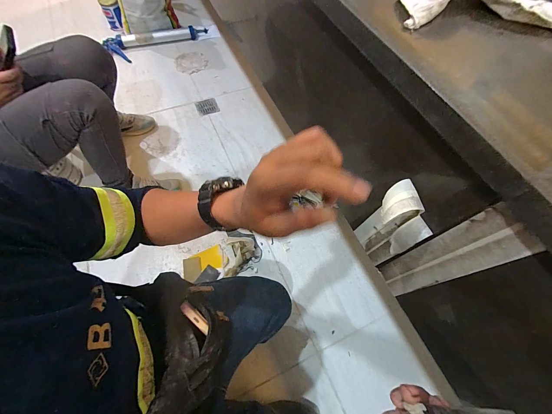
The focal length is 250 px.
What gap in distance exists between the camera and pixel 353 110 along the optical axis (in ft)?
0.850

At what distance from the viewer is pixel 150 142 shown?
3.709ft

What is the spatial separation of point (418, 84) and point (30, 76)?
38.83 inches

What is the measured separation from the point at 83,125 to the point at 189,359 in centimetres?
63.8

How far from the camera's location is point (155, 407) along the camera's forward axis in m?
0.262

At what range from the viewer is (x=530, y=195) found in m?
0.130

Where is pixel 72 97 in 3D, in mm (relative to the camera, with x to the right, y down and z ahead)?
(-493, -265, 610)

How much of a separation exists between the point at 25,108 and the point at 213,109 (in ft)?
2.498

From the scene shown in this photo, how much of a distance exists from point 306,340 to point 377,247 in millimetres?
645

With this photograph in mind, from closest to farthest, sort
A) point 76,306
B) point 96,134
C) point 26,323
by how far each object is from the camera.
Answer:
1. point 26,323
2. point 76,306
3. point 96,134

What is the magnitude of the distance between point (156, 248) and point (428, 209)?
889mm

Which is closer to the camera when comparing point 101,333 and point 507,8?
point 507,8

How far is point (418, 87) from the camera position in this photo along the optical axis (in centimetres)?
16.9

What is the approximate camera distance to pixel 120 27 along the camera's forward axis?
1421mm

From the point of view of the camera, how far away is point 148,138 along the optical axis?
1132 mm

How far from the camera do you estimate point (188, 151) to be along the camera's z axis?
1118 mm

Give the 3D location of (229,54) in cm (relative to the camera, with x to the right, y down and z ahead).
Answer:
(-26.3, -86.6, 143.7)

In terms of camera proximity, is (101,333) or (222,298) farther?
(222,298)

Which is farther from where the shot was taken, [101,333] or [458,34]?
[101,333]

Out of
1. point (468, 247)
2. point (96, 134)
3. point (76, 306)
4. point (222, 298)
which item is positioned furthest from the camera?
point (96, 134)

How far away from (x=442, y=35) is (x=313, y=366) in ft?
2.764

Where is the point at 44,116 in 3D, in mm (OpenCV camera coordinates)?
(-557, -218, 606)

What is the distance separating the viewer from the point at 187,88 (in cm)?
131.1
